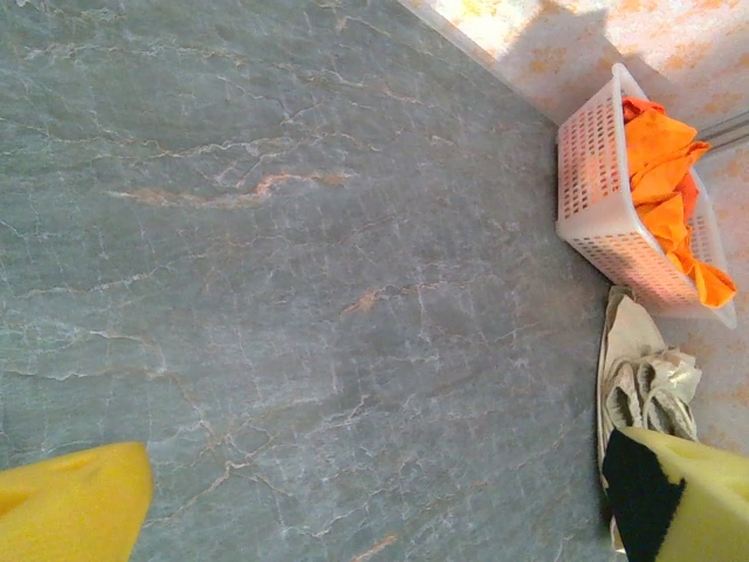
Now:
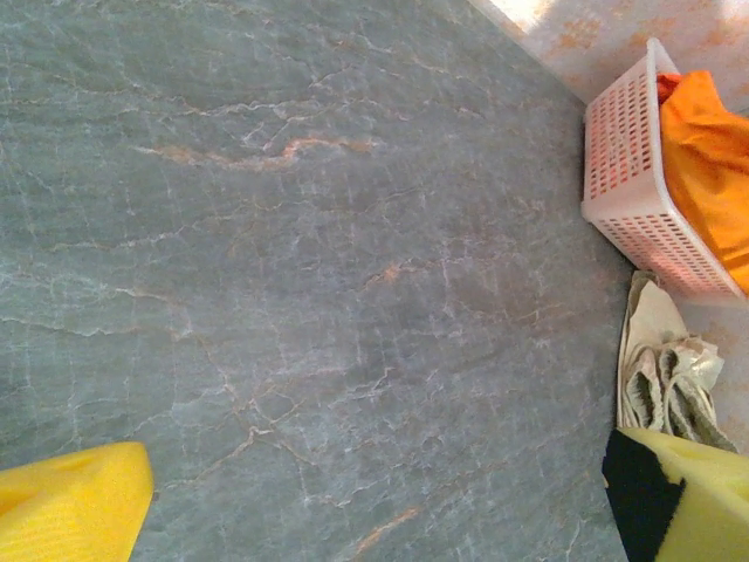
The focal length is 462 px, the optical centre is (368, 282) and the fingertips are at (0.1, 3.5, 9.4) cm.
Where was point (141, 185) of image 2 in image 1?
[115, 229]
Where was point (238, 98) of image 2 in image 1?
[210, 139]
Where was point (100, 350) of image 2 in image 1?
[74, 393]
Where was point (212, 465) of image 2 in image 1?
[188, 502]
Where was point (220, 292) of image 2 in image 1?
[194, 329]
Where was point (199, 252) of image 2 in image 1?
[173, 291]
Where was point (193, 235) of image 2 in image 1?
[167, 275]
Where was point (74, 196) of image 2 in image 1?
[47, 242]
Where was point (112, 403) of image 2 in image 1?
[87, 445]
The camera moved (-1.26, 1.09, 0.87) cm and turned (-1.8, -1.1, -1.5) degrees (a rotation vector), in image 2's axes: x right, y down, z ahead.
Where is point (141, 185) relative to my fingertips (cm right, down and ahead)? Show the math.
Match in image 1: (115, 229)
Lens distortion: small
With the camera's turn undone = (115, 229) rotated by (1.8, 1.1, 1.5) degrees = (127, 208)
Shift in y = 208 - 185 = 23 px
Pixels from centre = 208 - 282 = -74 px
Depth = (focal length * move down - pixels from centre * move ahead) / shift = (462 * 1.09 - (-74) * 0.87) / 23 = (503.58 - (-64.38)) / 23 = 567.96 / 23 = 24.7 cm
Right of the camera = (x - centre x) * depth / focal length = (141 - 368) * 24.7 / 462 = -12.1 cm
Down from the camera = (y - centre y) * depth / focal length = (185 - 282) * 24.7 / 462 = -5.2 cm
From the fingertips = (right, down, depth) - fingertips = (-12.1, -5.2, 24.7) - (0.1, 3.5, 9.4) = (-12.2, -8.7, 15.3) cm
Between the fingers? no
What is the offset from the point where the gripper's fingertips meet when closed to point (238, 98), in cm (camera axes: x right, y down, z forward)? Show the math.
Match in image 1: (210, 139)
Lens distortion: small
With the camera's turn undone = (210, 139) rotated by (1.8, 1.1, 1.5) degrees = (222, 120)
Shift in y = 120 - 98 = 22 px
Pixels from centre = 120 - 282 = -162 px
Depth = (focal length * move down - pixels from centre * move ahead) / shift = (462 * 1.09 - (-162) * 0.87) / 22 = (503.58 - (-140.94)) / 22 = 644.52 / 22 = 29.3 cm
Right of the camera ~ -8.4 cm
Down from the camera ~ -11.7 cm
From the fingertips = (right, down, depth) - fingertips = (-8.4, -11.7, 29.3) - (0.1, 3.5, 9.4) = (-8.5, -15.2, 19.9) cm
Between the fingers? no
